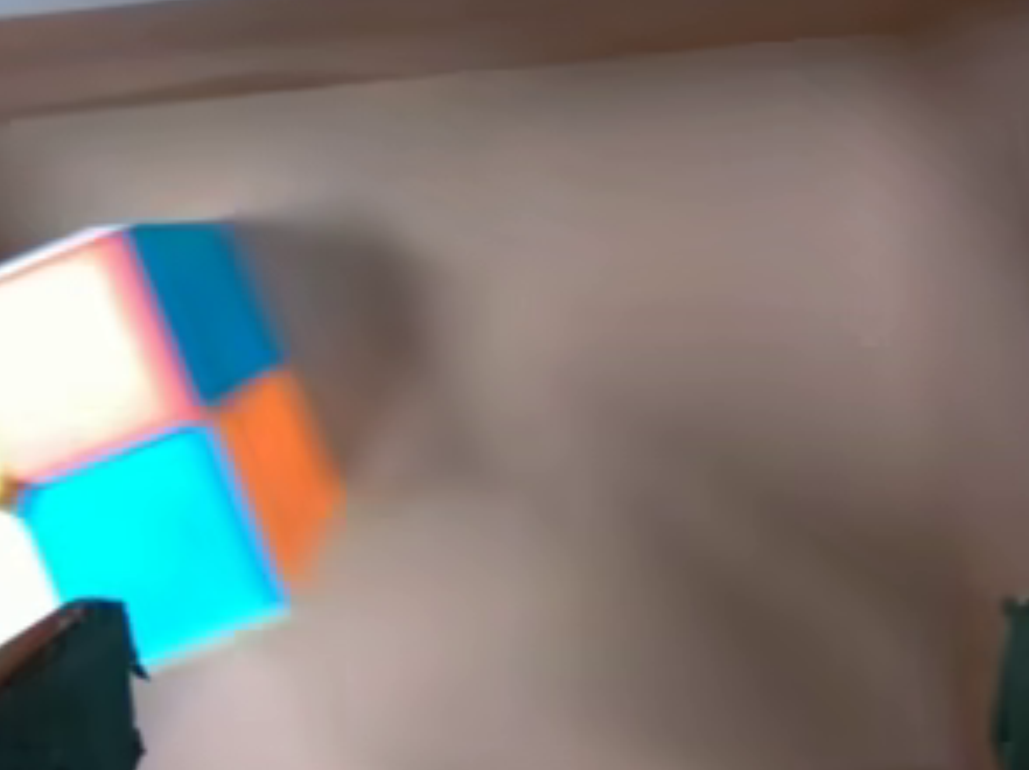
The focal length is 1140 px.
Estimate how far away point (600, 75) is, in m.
0.182
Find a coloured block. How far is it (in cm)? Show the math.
Pixel: (138, 526)
Opposite edges: (110, 458), (189, 645)
Apparent size = √((189 − 110)² + (645 − 458)²) = 203 px
Real size ≈ 2.4 cm
Depth = focal length × real size / apparent size = 1140 × 2.4 / 203 = 13.5 cm
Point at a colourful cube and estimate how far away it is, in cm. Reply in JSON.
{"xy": [29, 446], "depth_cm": 13.0}
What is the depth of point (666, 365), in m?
0.185
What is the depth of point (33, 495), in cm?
13.1
